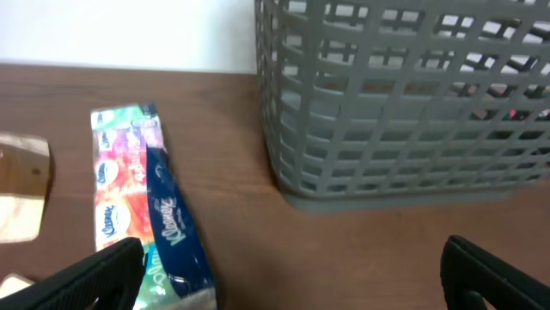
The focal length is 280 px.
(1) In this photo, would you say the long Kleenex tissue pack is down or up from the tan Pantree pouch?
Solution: down
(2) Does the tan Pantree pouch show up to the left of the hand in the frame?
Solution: Yes
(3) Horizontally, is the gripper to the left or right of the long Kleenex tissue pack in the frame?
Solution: right
